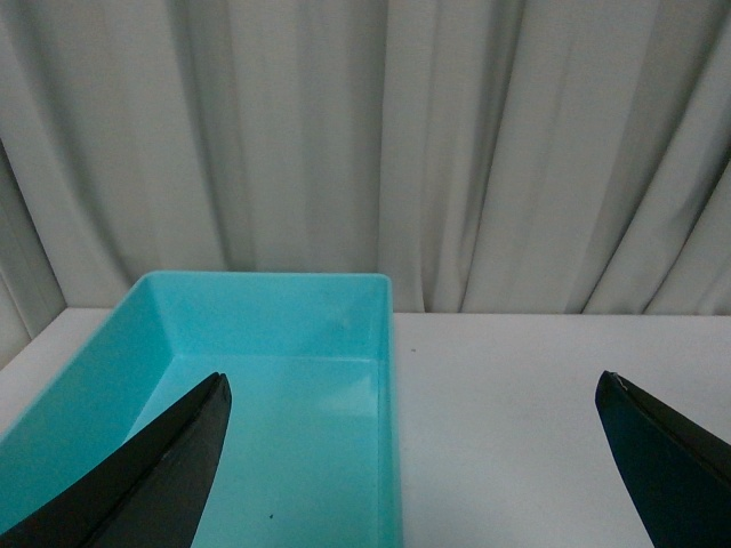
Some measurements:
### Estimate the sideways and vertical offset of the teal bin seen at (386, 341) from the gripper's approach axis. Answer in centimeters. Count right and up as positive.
(0.9, -16.4)

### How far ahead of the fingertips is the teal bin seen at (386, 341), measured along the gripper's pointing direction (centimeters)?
22.5

